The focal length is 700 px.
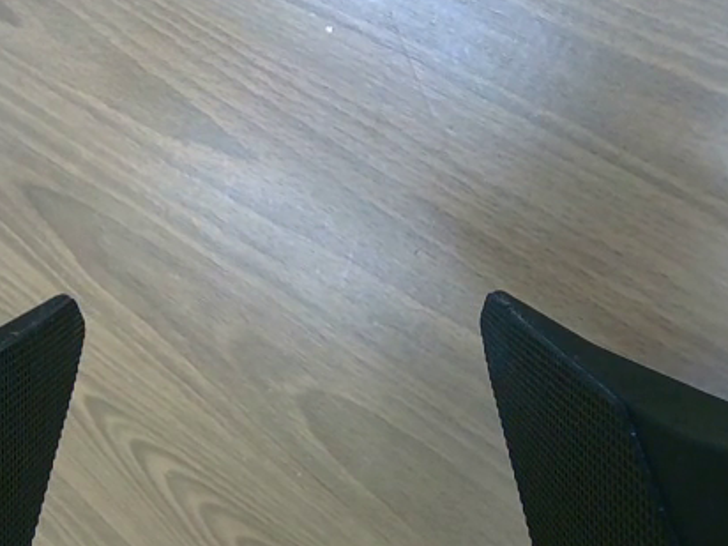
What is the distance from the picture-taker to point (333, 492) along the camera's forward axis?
0.26 m

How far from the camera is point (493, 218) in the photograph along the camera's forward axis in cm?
21.9

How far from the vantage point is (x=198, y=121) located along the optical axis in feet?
0.84

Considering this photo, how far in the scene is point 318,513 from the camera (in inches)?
10.28

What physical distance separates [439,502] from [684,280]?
0.350ft

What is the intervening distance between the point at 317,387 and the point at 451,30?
0.13 metres

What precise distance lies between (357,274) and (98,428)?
5.75 inches

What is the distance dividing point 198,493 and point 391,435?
3.59 inches

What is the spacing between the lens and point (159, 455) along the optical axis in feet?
0.94

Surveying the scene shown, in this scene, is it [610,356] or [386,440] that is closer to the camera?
[610,356]

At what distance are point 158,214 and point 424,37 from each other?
12.5 centimetres

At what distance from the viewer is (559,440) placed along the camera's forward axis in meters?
0.11

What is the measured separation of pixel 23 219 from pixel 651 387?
28.3 centimetres

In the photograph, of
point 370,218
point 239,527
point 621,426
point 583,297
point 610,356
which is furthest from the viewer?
point 239,527

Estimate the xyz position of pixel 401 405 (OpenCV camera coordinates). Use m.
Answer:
(0.012, 0.045, 0.241)

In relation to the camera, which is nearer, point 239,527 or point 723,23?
point 723,23

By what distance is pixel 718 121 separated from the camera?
7.52 inches

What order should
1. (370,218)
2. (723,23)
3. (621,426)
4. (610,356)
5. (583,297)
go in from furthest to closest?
(370,218)
(583,297)
(723,23)
(610,356)
(621,426)

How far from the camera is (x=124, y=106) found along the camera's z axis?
26.8 cm

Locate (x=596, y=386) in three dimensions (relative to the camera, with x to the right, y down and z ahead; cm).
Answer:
(3.1, 1.5, 9.7)

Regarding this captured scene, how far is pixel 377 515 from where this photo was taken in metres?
0.25

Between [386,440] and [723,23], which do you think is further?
[386,440]

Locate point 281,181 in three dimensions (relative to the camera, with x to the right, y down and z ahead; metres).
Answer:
(-0.030, -0.033, 0.246)
